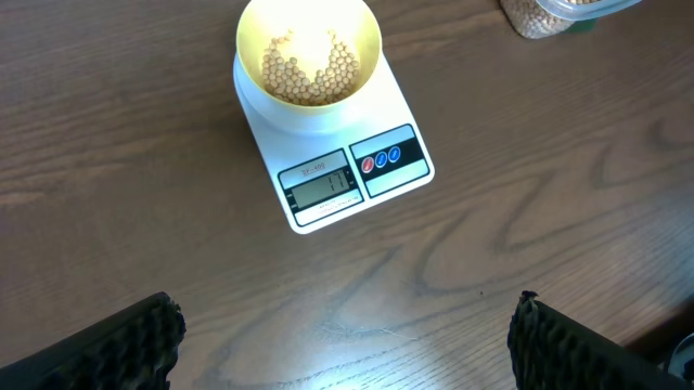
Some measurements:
distance camera to the display at (331, 184)	0.333 metres
the white scale at (345, 156) ahead of fingertips along the tool axis	0.249 metres
the display at (331, 184) sideways correction	left: 0.017 metres
